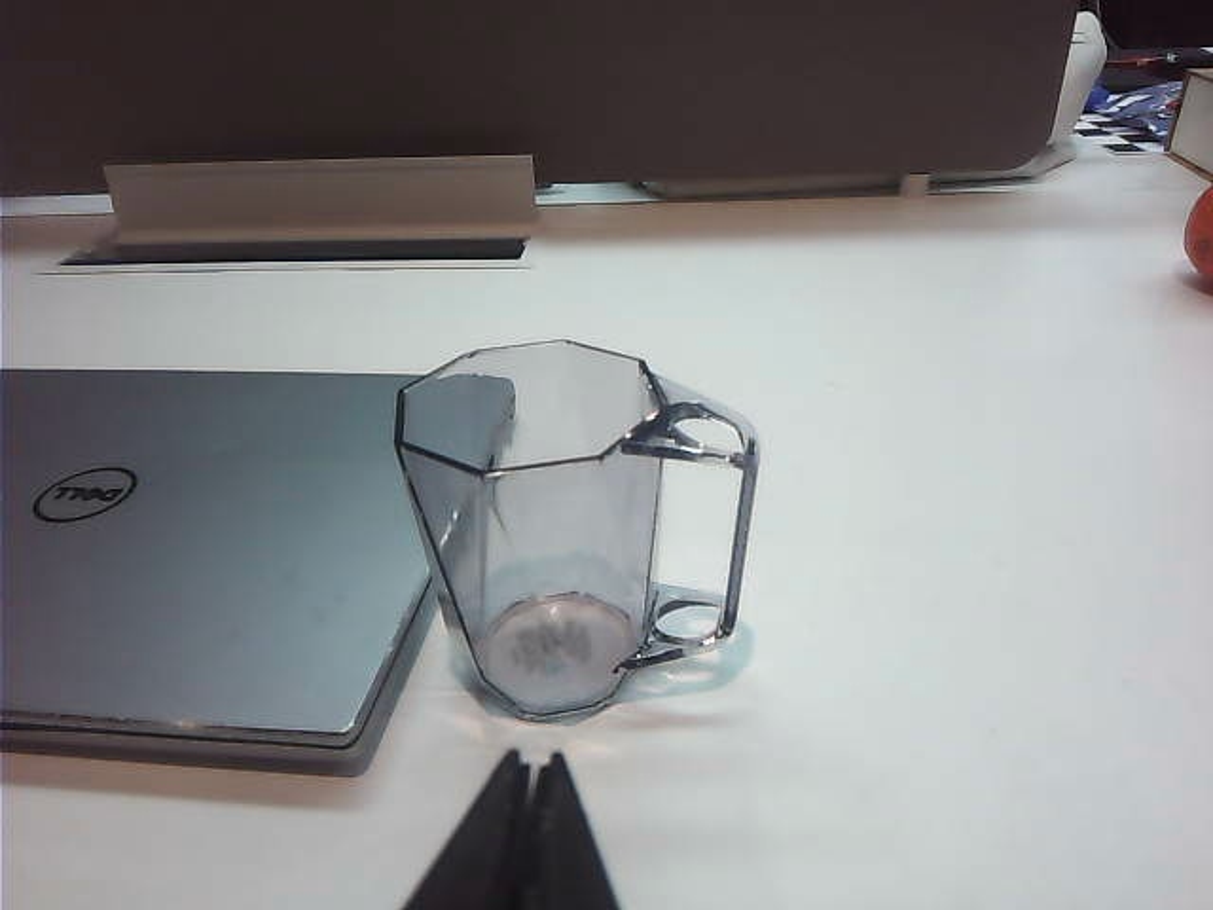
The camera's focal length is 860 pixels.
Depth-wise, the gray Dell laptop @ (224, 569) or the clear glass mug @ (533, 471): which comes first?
The clear glass mug
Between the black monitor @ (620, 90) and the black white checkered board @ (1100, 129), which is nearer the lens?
The black monitor
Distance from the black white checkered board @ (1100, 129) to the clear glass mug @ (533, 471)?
93.1 centimeters
